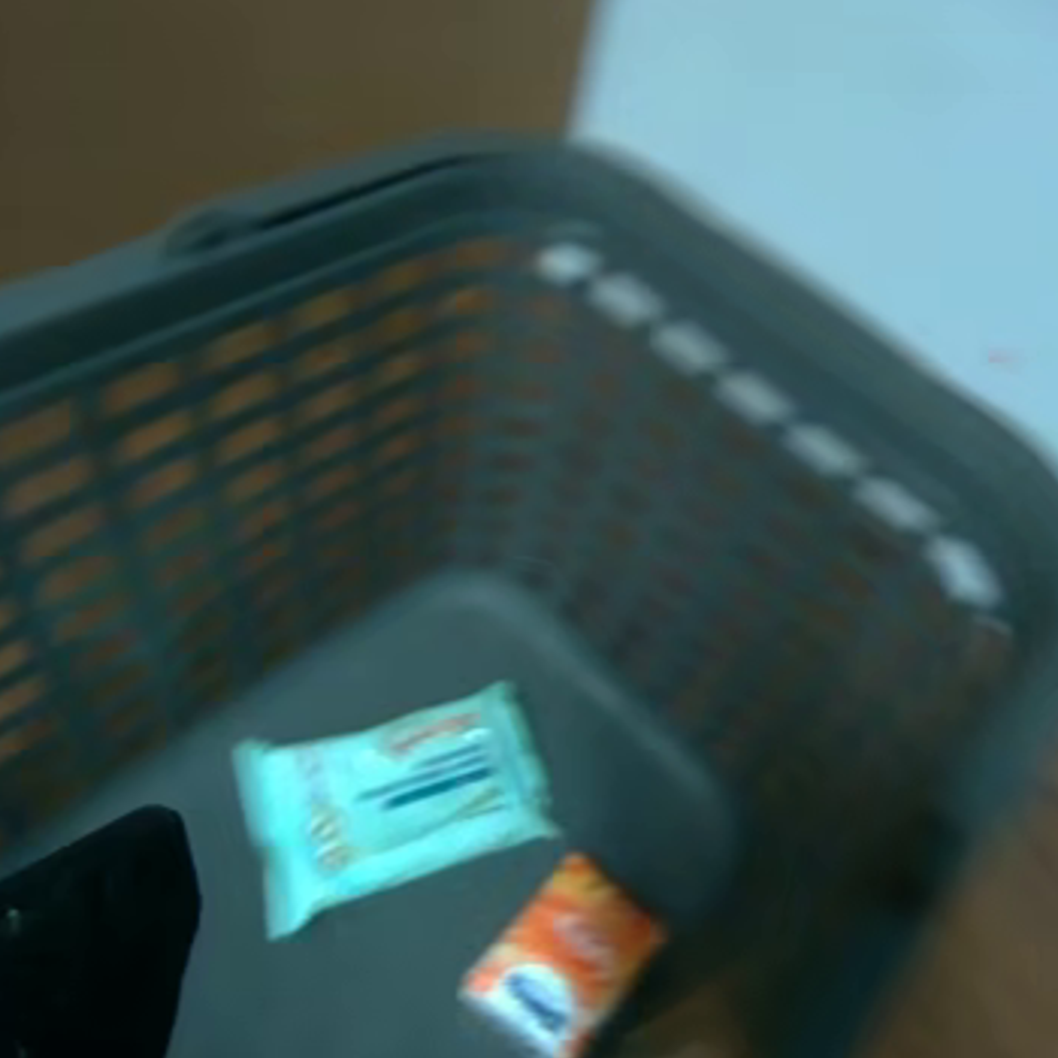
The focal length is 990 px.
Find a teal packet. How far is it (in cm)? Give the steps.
Location: (385, 802)
Opposite edges: (256, 840), (542, 776)
Apparent size = √((542 - 256)² + (840 - 776)²) = 293 px
Physical size ≈ 13.0 cm
Distance = focal length · physical size / apparent size = 990 · 13.0 / 293 = 43.9 cm
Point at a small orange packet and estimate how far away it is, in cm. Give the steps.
Location: (551, 977)
Opposite edges: (514, 919), (615, 1005)
Apparent size = √((615 - 514)² + (1005 - 919)²) = 133 px
Physical size ≈ 5.5 cm
Distance = focal length · physical size / apparent size = 990 · 5.5 / 133 = 40.9 cm
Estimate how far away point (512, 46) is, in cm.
61.6
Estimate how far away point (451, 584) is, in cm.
53.7
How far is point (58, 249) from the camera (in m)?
0.48
